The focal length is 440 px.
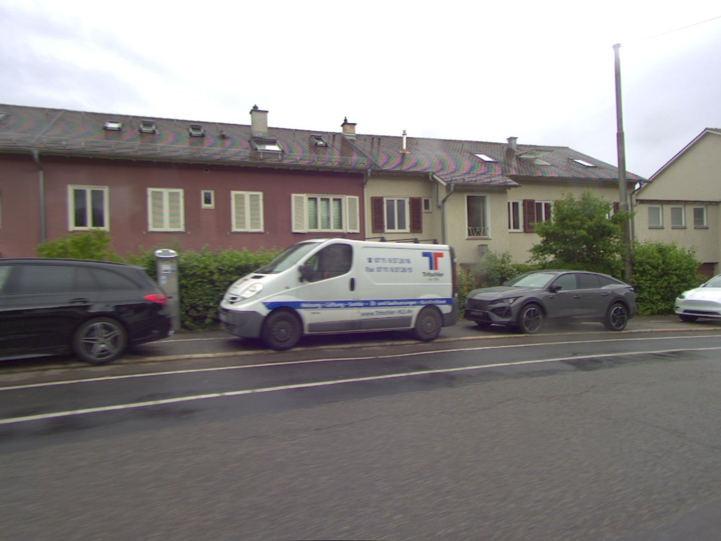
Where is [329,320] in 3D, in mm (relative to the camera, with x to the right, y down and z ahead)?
(-557, 851, 7888)

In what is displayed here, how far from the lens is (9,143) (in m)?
13.3

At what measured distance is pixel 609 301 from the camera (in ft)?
38.0

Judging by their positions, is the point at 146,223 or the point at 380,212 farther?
the point at 380,212

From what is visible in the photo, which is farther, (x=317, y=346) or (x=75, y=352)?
(x=317, y=346)

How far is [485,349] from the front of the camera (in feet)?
27.6

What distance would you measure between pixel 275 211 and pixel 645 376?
1330 centimetres

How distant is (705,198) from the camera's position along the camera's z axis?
25092mm

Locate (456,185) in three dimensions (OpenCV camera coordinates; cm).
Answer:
(393, -337, 1853)

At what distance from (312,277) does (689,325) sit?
11.0 meters

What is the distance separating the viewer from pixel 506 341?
364 inches

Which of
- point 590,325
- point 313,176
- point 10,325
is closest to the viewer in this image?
point 10,325

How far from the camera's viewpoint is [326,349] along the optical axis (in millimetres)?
7866

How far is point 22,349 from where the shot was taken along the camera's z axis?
5566 millimetres

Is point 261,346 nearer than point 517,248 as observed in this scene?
Yes

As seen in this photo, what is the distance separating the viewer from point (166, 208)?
15.4 m

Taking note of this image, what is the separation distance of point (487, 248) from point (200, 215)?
33.5 ft

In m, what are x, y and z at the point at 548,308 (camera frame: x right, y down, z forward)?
(4.42, 0.86, 10.73)

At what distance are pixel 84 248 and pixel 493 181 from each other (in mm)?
14910

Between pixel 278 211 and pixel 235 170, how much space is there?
7.02 ft

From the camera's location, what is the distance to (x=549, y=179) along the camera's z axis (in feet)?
70.8

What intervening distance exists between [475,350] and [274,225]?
35.5 feet

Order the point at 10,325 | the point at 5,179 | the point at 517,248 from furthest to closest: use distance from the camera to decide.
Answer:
the point at 517,248 > the point at 5,179 > the point at 10,325
